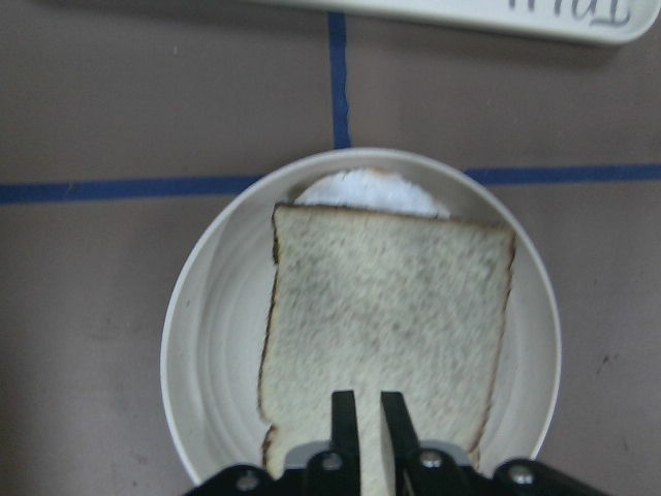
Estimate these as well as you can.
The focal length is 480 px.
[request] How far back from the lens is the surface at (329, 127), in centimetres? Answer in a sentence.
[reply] I'd estimate 26.3 centimeters.
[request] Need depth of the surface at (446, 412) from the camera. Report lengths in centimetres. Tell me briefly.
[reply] About 22.2 centimeters from the camera.
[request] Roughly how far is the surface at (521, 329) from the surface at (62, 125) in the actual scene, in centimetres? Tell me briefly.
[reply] Approximately 26.1 centimeters.
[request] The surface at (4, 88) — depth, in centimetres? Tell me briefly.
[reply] 23.7 centimeters or so.
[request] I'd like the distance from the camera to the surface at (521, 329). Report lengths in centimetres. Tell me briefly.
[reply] Maybe 26.1 centimeters.
